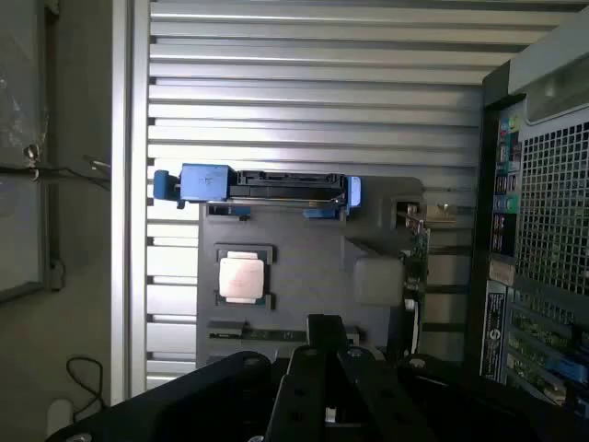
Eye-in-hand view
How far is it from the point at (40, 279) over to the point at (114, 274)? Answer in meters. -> Approximately 0.969 meters.
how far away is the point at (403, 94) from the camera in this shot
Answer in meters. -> Approximately 0.353 meters.
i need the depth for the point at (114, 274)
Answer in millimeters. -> Approximately 369 millimeters.
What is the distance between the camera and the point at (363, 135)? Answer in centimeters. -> Approximately 35.7 centimeters.
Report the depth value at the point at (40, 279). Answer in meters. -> Approximately 1.115 meters.
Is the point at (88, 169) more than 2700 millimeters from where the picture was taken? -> Nope.
